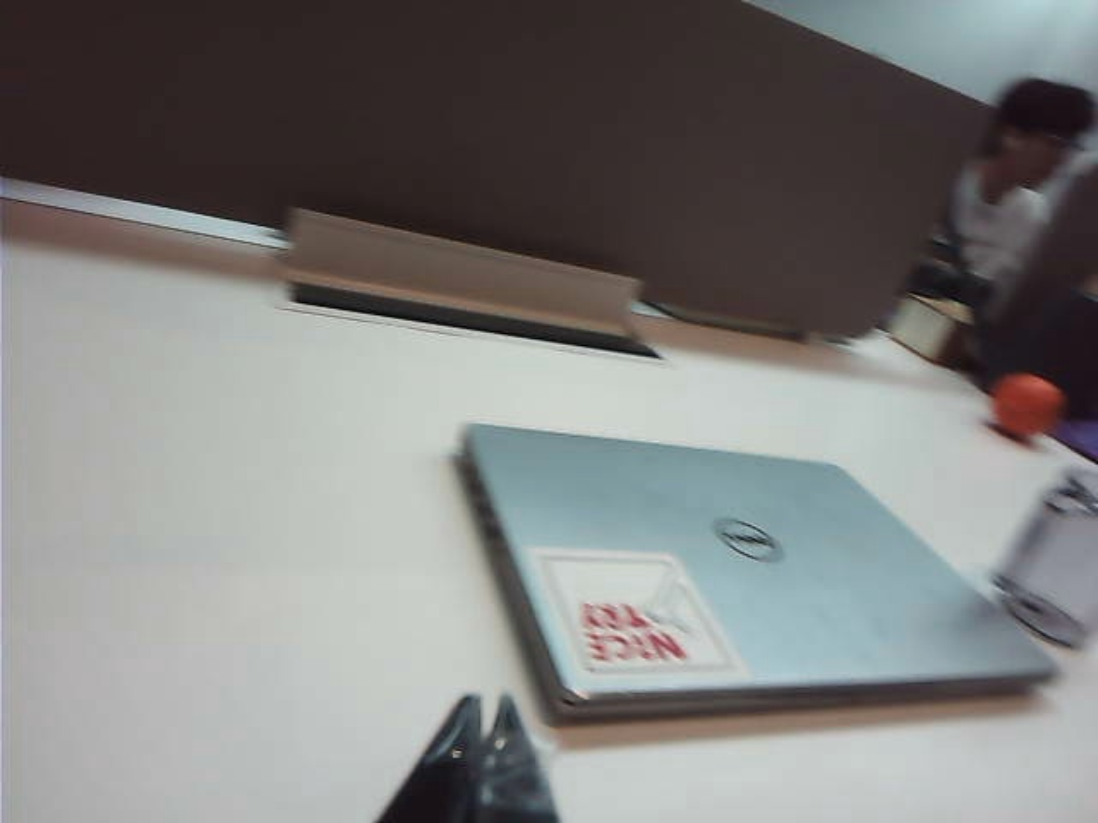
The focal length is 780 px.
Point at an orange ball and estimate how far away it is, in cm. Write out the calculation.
Position in the image: (1026, 403)
Opposite edges: (1028, 374), (1028, 434)
Span in pixels = 434 - 374 = 60 px
Actual span ~ 7.2 cm
Distance = focal length * actual span / span in pixels = 780 * 7.2 / 60 = 93.6 cm
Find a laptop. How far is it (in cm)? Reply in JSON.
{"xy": [676, 578], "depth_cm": 42.0}
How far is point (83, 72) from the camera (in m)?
0.62
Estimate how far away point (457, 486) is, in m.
0.47
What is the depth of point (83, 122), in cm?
63.8
